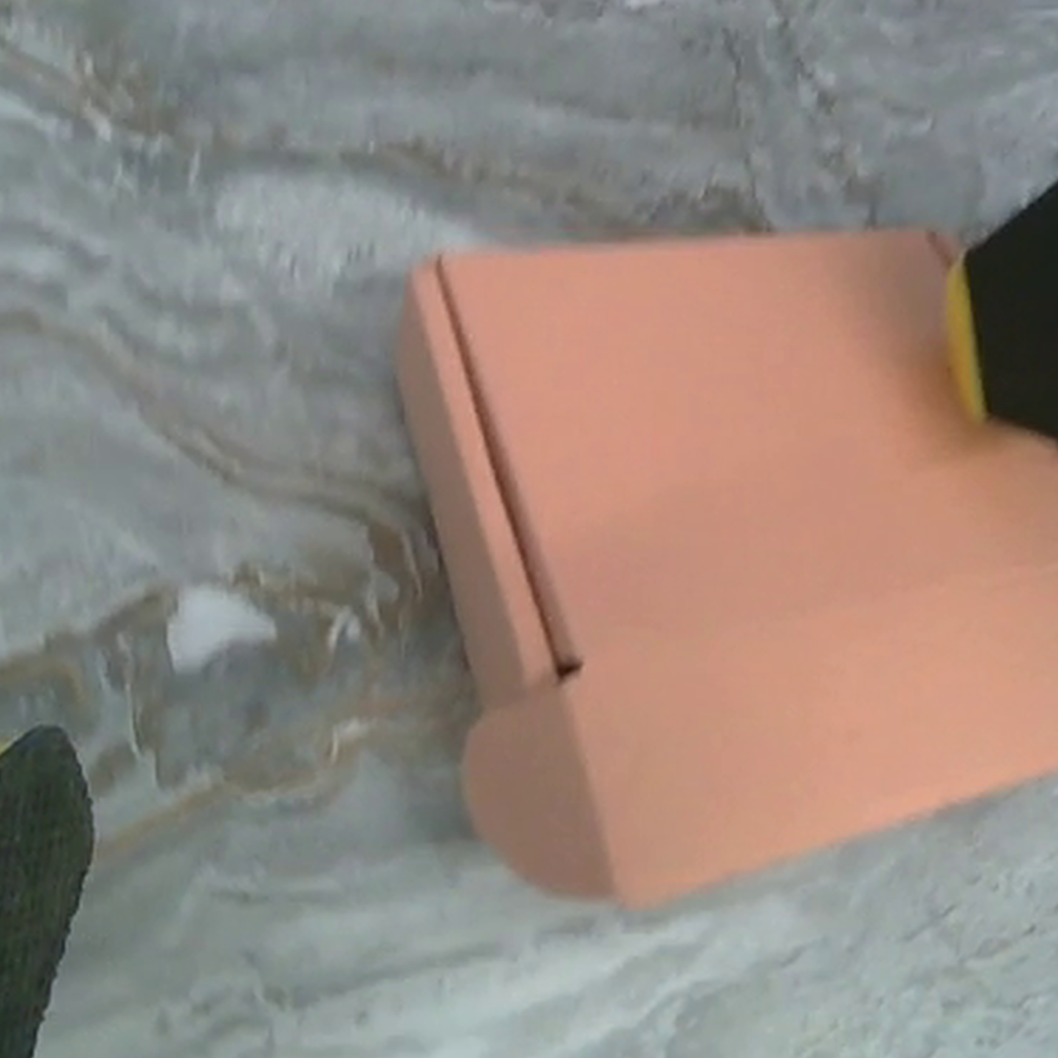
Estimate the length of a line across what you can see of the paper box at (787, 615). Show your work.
Real size ≈ 13.7 cm
Opposite edges: (664, 243), (860, 834)
Size in the image = √((860 − 664)² + (834 − 243)²) = 623 px
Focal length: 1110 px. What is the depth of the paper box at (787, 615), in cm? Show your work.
Depth = focal length × real size / size in the image = 1110 × 13.7 / 623 = 24.4 cm
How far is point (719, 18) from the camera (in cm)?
40.8
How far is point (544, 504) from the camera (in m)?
0.22
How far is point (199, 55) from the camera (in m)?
0.33
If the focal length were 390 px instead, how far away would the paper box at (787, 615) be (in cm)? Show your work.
Depth = focal length × real size / size in the image = 390 × 13.7 / 623 = 8.6 cm
